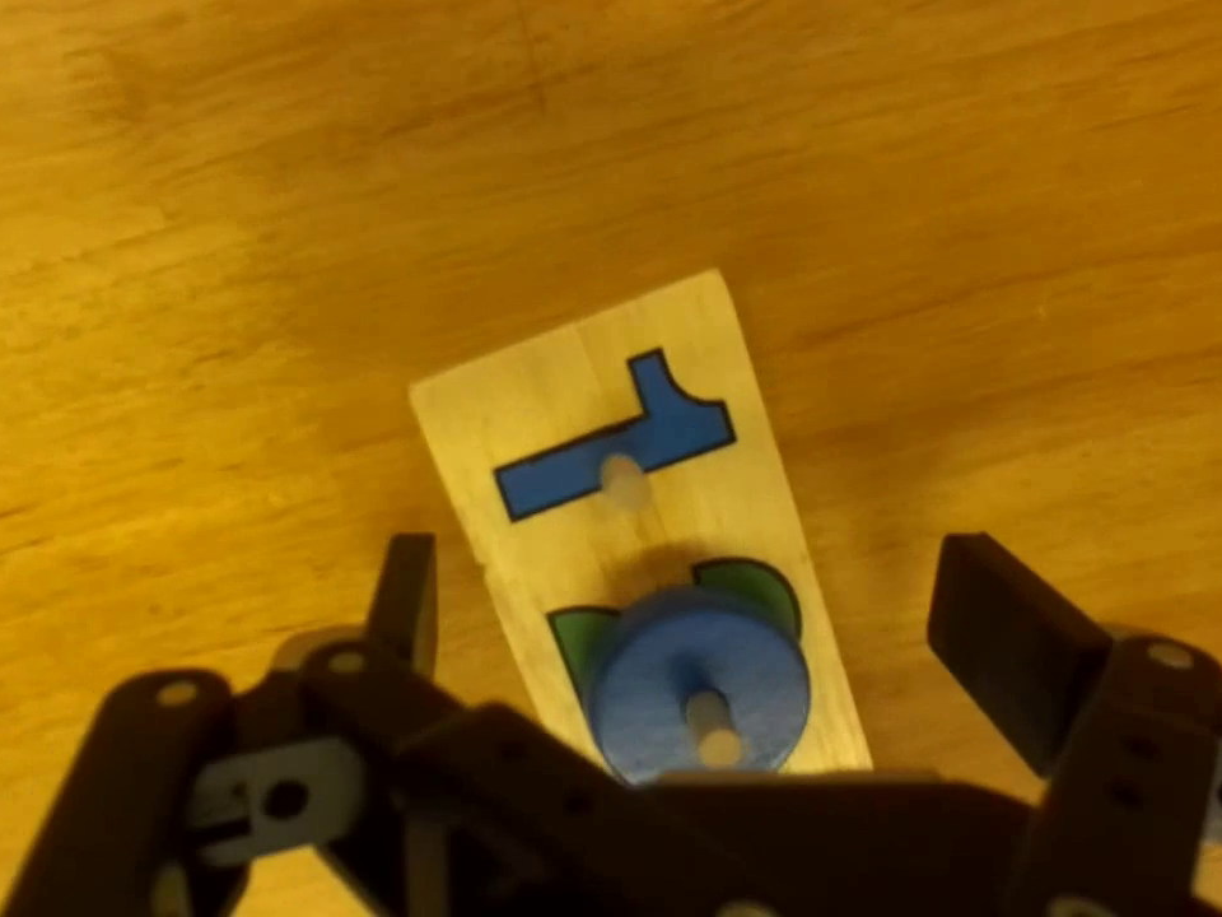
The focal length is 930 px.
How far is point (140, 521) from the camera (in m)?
0.163
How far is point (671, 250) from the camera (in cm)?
15.4
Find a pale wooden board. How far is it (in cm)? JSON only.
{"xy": [592, 552], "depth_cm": 16.3}
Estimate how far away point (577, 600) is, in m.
0.165
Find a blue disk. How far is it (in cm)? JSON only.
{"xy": [694, 641], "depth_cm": 15.4}
